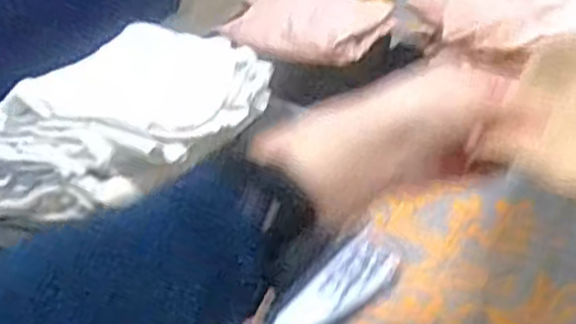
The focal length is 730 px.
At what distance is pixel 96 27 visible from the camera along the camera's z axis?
1081 millimetres

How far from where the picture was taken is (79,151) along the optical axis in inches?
25.64

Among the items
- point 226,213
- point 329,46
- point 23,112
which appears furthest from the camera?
point 329,46

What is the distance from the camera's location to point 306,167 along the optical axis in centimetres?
34.8

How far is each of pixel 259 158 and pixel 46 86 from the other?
0.418 m

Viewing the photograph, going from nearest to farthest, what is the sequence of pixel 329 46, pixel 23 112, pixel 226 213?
pixel 226 213
pixel 23 112
pixel 329 46

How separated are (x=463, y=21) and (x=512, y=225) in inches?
11.16

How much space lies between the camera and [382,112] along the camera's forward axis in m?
0.366

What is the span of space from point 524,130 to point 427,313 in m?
0.299

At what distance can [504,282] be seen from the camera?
27.37 inches

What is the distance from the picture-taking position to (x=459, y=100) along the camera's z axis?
1.257ft

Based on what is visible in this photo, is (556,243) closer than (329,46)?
Yes

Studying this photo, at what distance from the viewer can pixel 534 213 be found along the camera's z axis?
2.515ft

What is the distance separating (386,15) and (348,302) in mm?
677

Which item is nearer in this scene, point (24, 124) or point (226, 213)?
point (226, 213)

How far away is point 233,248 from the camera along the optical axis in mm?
337

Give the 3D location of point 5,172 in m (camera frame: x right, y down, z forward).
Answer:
(-0.261, 0.008, 0.709)

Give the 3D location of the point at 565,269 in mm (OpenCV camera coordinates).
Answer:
(269, 104, 703)

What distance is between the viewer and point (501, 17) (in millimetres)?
881

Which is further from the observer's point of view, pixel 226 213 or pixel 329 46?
pixel 329 46

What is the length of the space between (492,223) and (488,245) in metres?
0.033

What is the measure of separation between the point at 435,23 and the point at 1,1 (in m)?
0.582

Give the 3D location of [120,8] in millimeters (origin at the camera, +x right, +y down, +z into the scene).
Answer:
(-241, -223, 1068)
